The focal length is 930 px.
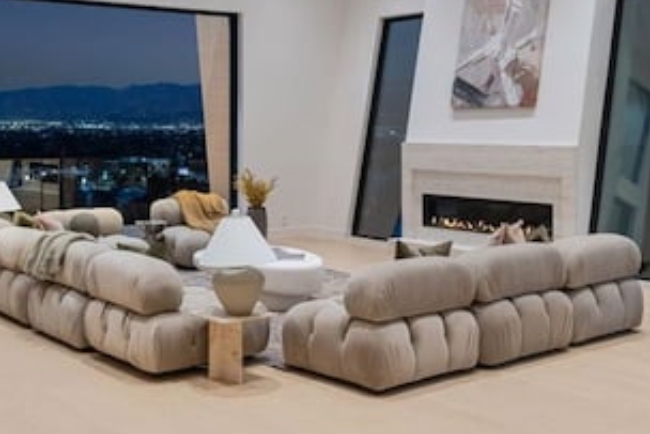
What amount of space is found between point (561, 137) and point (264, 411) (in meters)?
5.37

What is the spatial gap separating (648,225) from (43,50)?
272 inches

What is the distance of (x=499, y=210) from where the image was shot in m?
9.85

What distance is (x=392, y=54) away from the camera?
1164 cm

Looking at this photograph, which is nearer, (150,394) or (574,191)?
(150,394)

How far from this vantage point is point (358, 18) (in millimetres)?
11793

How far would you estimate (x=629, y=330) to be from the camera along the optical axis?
6784 mm

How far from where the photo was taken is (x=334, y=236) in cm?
1177

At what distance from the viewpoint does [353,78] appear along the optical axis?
462 inches

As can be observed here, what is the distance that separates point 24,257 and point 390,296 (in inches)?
109

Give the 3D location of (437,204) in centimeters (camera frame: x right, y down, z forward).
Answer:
(126, -15, 1052)

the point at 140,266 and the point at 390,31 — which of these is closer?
the point at 140,266

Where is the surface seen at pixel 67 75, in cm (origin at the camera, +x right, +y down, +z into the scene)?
(-305, -167, 1078)

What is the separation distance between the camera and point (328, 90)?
11.9m

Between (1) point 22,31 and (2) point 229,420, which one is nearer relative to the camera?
(2) point 229,420

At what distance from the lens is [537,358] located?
600cm

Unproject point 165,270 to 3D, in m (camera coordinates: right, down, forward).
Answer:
(-0.92, 0.30, 5.38)

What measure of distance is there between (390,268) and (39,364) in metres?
2.21

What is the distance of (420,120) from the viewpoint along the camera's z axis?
10.6 metres

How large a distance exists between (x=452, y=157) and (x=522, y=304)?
4429mm

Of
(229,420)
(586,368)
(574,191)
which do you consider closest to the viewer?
(229,420)

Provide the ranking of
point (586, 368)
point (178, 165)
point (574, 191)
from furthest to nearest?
point (178, 165) > point (574, 191) > point (586, 368)

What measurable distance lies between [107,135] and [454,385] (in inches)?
258
